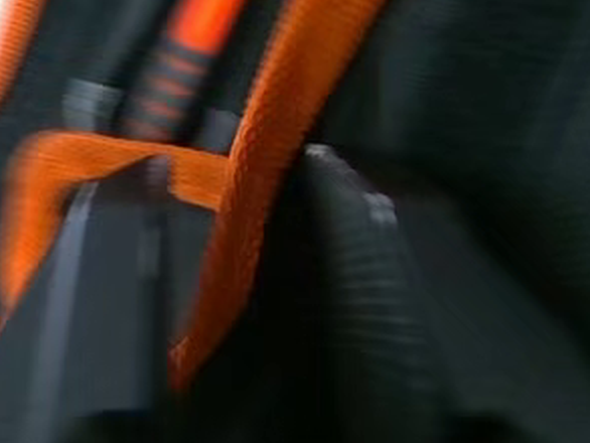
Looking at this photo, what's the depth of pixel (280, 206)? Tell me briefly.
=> It's roughly 9.9 cm from the lens.
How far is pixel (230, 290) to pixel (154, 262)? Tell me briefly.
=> Just about 2.8 cm.
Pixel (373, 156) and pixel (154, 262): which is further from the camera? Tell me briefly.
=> That would be pixel (373, 156).
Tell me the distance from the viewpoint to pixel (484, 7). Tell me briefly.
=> It's 9.1 cm away.
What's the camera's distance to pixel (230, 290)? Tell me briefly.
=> Maybe 9.7 cm.
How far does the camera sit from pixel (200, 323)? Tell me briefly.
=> Estimated at 9.5 cm.
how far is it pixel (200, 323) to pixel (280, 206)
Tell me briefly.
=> My estimate is 1.7 cm.
